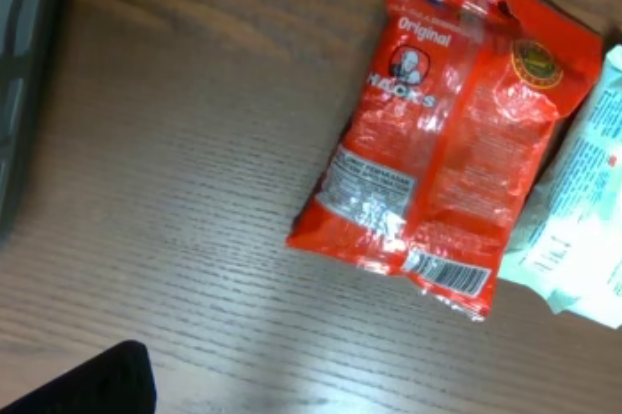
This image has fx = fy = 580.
- Laying a cloth over one half of the frame, left or right, which half leaves the part of the red snack bag near (486, 66) uncovered?
a. right
b. left
- b.
- Would turning the camera to the left make the red snack bag near (486, 66) drift toward the edge of the frame?
a. yes
b. no
- a.
